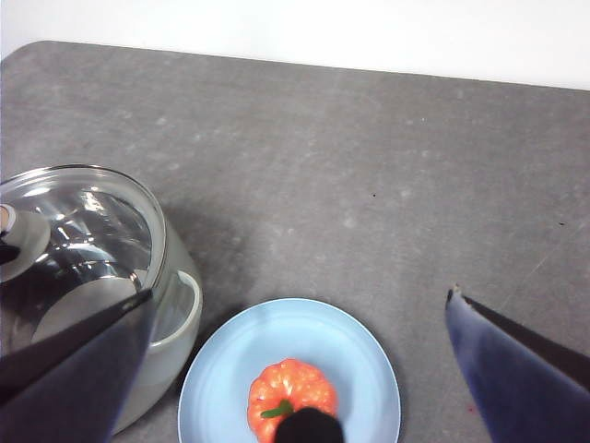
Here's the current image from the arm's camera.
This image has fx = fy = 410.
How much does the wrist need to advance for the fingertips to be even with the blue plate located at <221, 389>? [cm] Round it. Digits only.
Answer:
21
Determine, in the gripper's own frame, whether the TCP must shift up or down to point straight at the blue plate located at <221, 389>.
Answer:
down
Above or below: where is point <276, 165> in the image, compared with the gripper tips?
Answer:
above
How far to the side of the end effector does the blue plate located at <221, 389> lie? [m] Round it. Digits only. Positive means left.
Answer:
0.08
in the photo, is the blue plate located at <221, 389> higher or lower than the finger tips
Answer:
lower
